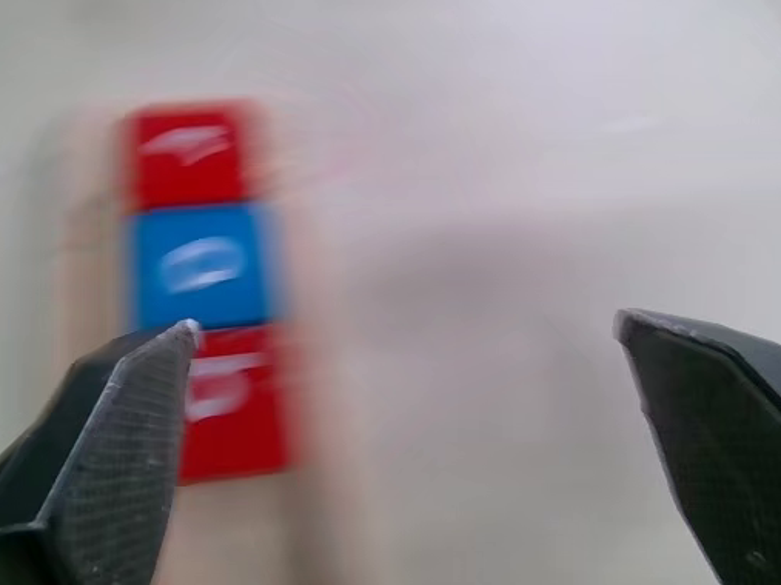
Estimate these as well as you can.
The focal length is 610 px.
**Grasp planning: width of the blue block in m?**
0.029

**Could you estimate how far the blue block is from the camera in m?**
0.140

